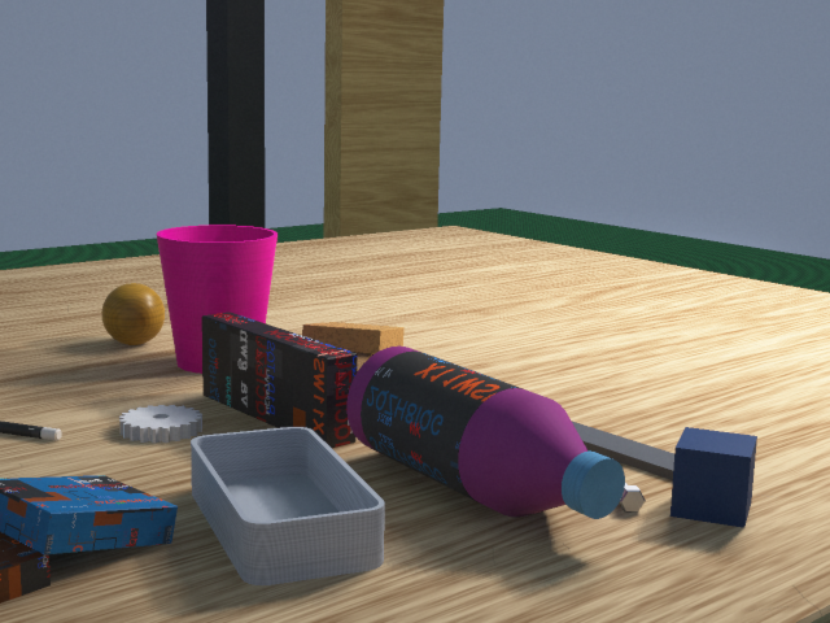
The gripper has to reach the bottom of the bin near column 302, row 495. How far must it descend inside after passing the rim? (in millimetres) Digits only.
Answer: 27
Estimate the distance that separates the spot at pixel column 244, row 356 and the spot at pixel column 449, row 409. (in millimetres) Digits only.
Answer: 200
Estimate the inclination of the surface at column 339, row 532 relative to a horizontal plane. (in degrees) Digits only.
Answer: 90
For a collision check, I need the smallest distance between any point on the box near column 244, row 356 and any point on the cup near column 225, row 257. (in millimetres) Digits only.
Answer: 37
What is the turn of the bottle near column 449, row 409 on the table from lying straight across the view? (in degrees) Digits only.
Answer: 54
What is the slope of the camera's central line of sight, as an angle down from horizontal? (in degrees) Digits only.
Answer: 12
